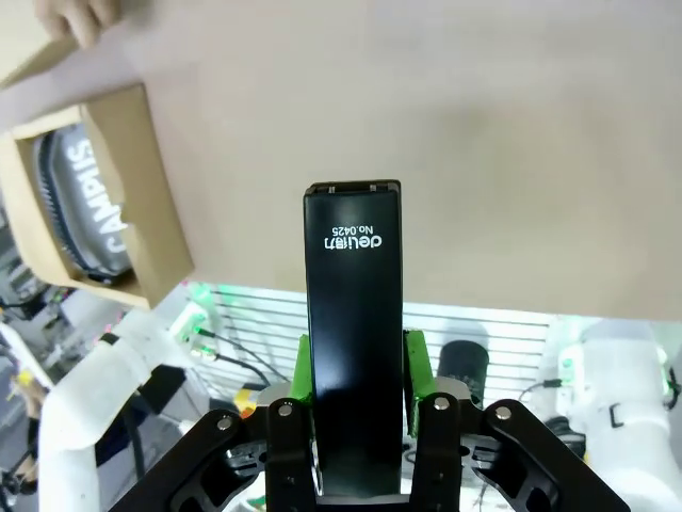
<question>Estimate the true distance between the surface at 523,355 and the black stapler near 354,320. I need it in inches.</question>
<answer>approx. 21 inches</answer>
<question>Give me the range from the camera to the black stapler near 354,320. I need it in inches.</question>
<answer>approx. 4 inches</answer>
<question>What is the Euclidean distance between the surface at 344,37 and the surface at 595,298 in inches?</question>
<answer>approx. 12 inches</answer>
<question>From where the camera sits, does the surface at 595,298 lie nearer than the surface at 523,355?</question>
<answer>yep</answer>
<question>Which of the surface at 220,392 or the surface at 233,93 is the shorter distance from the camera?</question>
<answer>the surface at 233,93</answer>
